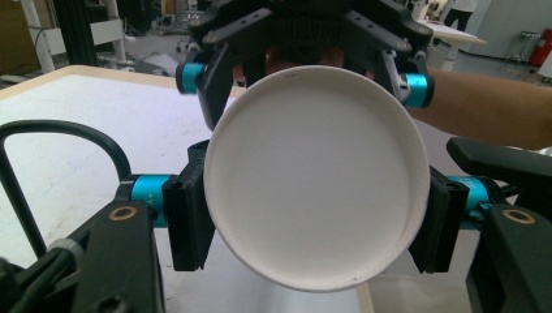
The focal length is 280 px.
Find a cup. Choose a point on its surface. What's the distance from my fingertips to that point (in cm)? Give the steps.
Where the fingertips would meet: pixel (300, 175), depth ≈ 11.4 cm
Cup: pixel (315, 176), depth ≈ 7.0 cm
Forward = object depth − fingertip depth = 7.0 − 11.4 = -4.4 cm
Right of the fingertips ≈ 0.0 cm
Down from the fingertips ≈ -0.2 cm
Straight-line distance = √(forward² + right² + down²) = √((-4.4)² + 0.0² + (-0.2)²) = 4.4 cm
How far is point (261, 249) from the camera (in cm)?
6.8
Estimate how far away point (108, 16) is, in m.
2.26
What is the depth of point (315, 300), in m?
0.22
